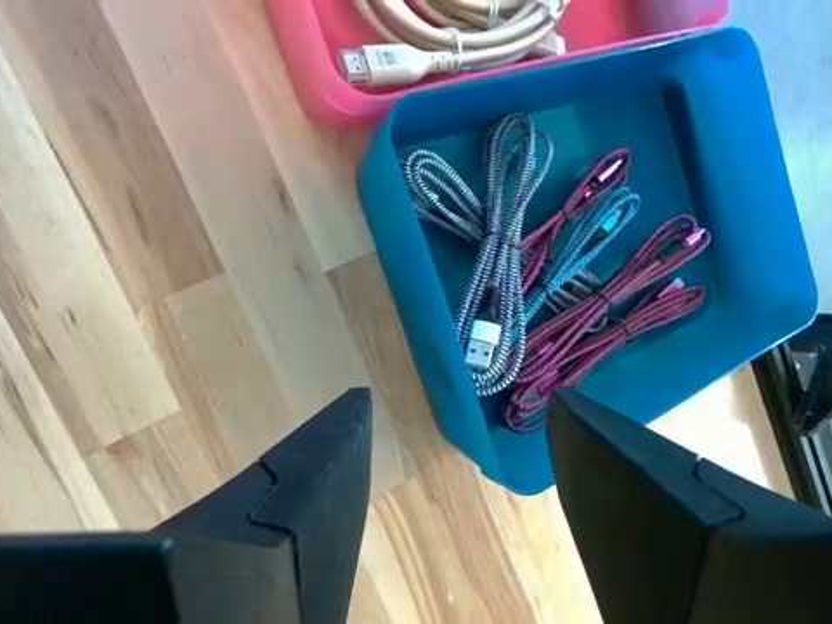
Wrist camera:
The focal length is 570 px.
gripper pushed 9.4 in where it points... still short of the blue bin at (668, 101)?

yes

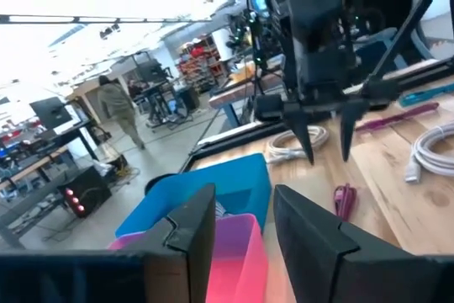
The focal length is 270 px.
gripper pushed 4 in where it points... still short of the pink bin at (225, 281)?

yes

